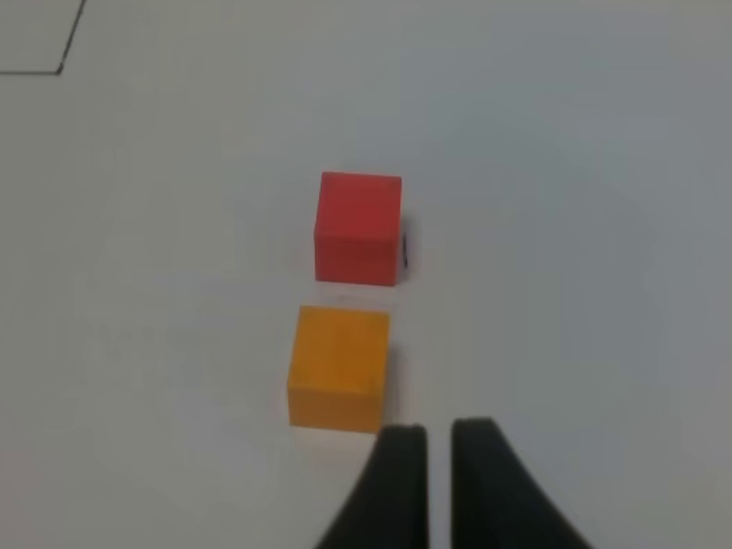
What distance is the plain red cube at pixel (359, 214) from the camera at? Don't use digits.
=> four hundred eight millimetres
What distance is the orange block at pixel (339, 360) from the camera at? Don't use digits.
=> three hundred sixty-two millimetres
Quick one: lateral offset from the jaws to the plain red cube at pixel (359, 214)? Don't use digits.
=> left fifteen millimetres
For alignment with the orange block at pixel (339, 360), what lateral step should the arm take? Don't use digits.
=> left twenty-three millimetres
